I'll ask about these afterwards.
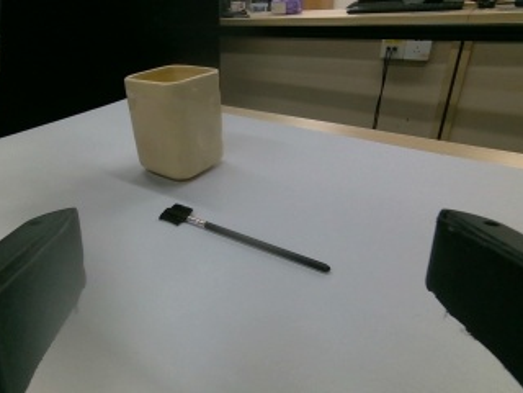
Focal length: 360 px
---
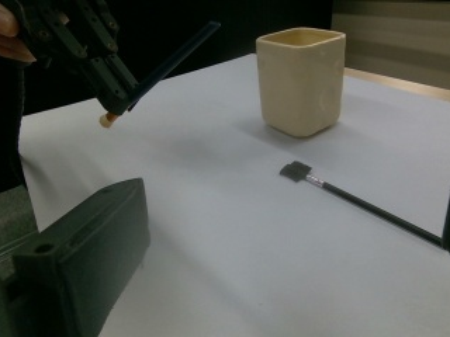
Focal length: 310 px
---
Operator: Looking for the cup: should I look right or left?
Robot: right
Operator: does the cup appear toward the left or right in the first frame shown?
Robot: left
